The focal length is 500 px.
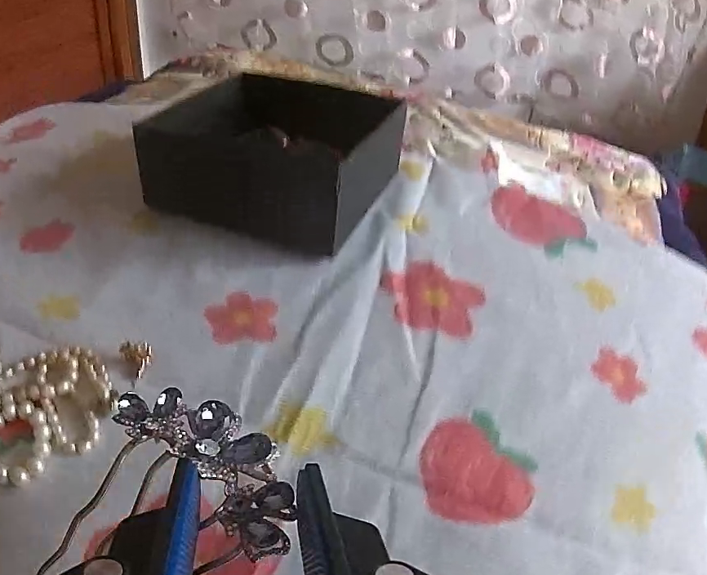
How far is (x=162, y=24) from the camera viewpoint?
1978mm

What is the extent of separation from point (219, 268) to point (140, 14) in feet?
7.545

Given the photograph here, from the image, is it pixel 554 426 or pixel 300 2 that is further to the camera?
pixel 300 2

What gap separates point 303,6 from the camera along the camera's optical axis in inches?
72.97

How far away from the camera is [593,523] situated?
0.558 feet

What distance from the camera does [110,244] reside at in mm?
259

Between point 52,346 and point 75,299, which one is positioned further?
point 75,299

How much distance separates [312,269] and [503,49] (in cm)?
192.1

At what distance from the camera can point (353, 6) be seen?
1819mm

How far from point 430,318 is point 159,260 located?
0.143m

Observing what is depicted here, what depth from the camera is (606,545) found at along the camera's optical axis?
0.163 metres

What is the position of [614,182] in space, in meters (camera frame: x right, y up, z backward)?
(0.634, 0.264, -1.077)

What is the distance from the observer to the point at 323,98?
338mm

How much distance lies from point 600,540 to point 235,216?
238 millimetres

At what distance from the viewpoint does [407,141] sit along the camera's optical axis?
1.075m

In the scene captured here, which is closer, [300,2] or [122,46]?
[122,46]

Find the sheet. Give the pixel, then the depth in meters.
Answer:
[414,375], 0.215 meters

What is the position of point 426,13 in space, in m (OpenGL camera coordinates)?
(0.337, 1.086, -1.781)
